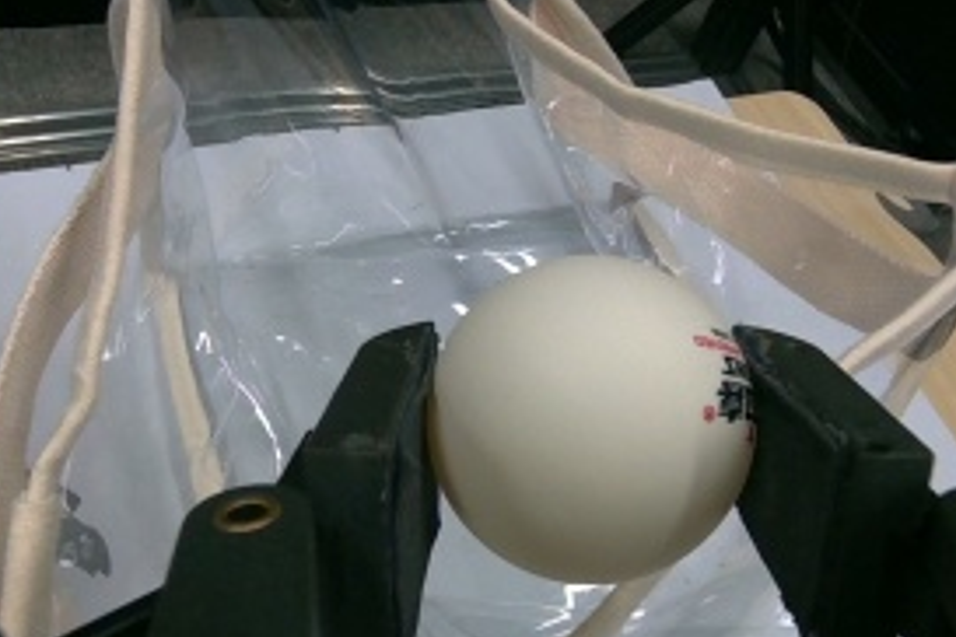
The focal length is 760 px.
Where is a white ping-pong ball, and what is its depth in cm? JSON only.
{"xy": [590, 404], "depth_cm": 8.4}
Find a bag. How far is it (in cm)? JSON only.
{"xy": [334, 180], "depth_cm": 37.6}
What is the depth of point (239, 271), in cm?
34.2
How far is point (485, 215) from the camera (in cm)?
38.6
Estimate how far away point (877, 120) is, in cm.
149.1
